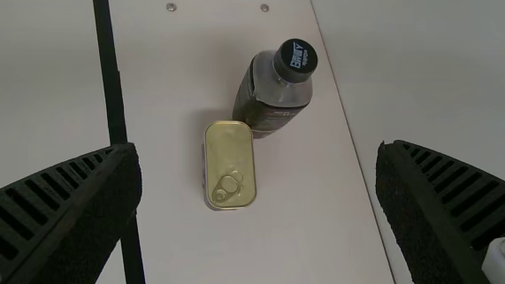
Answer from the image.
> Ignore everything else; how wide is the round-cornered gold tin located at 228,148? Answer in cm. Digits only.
5.6
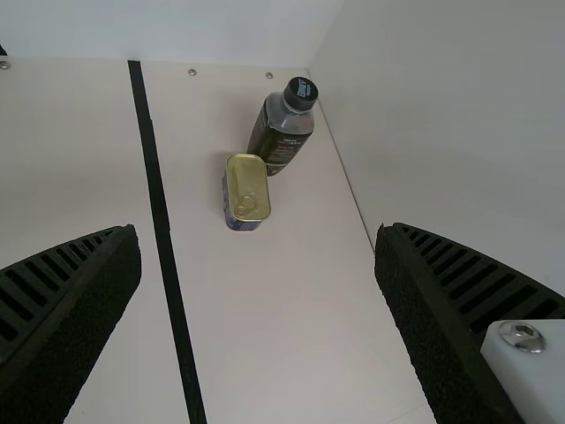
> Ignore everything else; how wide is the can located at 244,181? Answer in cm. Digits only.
6.0
